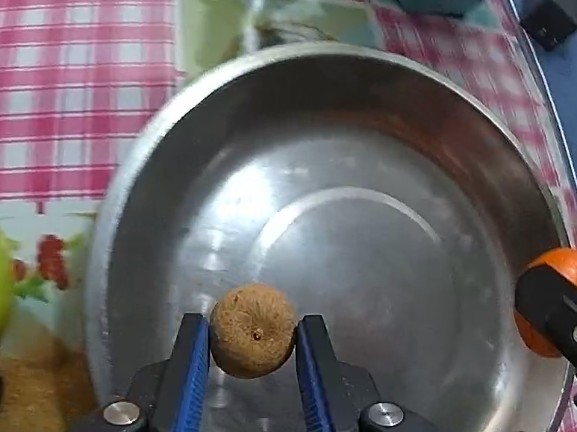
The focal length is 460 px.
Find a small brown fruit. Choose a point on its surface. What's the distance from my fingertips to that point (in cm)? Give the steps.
Where the fingertips would meet: pixel (245, 325), depth ~ 13.1 cm
Small brown fruit: pixel (252, 332), depth ~ 11.4 cm
Forward = object depth - fingertip depth = 11.4 - 13.1 = -1.7 cm
Right of the fingertips ~ 0.2 cm
Down from the fingertips ~ -0.3 cm
Distance = sqrt(forward**2 + right**2 + down**2) = sqrt((-1.7)**2 + 0.2**2 + (-0.3)**2) = 1.7 cm
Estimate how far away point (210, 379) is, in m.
0.172
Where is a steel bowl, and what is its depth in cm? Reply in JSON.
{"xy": [165, 159], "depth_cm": 16.8}
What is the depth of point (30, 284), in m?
0.168
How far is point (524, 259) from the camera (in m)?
0.210
